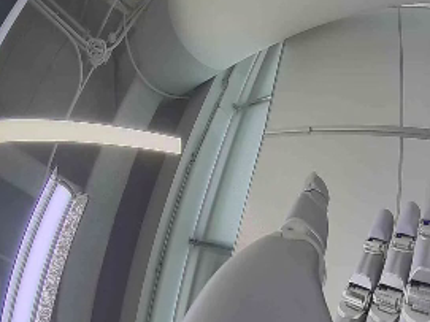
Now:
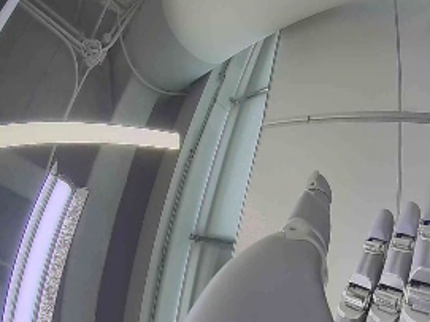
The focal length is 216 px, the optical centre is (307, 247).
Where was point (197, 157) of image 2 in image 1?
[198, 162]
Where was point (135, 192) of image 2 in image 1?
[136, 193]
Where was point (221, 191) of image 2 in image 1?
[221, 196]
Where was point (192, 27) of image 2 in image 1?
[198, 32]
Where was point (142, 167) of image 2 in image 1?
[142, 169]
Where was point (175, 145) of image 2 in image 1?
[176, 149]
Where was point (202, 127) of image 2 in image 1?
[204, 133]
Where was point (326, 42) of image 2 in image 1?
[329, 53]
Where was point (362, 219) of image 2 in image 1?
[361, 233]
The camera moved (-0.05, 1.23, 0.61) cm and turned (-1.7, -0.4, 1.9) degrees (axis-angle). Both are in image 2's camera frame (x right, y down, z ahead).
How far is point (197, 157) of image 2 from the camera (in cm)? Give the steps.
In image 1: (198, 162)
Lens distortion: too large to triangulate
Depth by eye ≈ 181.9 cm
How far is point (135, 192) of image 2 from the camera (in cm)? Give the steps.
In image 1: (136, 193)
Lens distortion: too large to triangulate
Depth by eye ≈ 157.0 cm
